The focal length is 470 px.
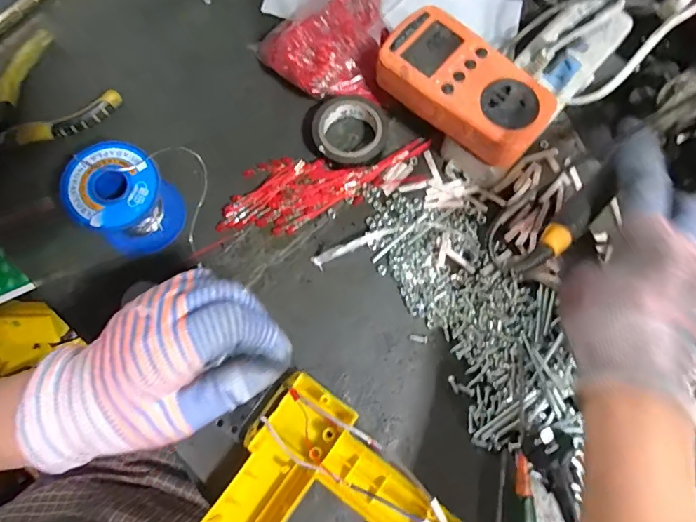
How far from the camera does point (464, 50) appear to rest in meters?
0.338

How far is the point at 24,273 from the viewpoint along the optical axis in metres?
0.359

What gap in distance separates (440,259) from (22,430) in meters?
0.278

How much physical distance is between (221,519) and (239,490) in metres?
0.020

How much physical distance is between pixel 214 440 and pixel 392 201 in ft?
0.730

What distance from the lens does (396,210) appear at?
1.230 ft

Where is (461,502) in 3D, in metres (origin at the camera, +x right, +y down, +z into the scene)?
(0.080, 0.170, 0.325)

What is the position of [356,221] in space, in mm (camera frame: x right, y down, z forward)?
(7, -32, 371)

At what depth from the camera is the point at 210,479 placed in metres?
0.319

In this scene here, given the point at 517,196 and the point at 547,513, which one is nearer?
the point at 547,513

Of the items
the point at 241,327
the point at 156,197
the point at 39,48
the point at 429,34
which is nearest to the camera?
the point at 241,327

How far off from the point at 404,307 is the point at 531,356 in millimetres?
100

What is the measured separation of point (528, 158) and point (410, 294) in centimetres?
15.7

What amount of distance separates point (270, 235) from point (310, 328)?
3.16 inches

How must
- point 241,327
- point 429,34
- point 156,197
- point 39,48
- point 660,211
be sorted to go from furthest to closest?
1. point 39,48
2. point 429,34
3. point 156,197
4. point 660,211
5. point 241,327

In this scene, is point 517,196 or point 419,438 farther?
point 517,196

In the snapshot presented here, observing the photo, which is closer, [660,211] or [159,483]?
[660,211]

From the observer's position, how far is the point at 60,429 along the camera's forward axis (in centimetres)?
22.7

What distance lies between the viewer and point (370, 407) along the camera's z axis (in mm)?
338

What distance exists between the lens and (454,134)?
349 mm

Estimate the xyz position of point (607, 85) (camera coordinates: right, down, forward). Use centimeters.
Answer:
(18.7, -12.7, 33.1)

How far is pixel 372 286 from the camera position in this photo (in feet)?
1.176

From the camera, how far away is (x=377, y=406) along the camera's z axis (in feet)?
1.110
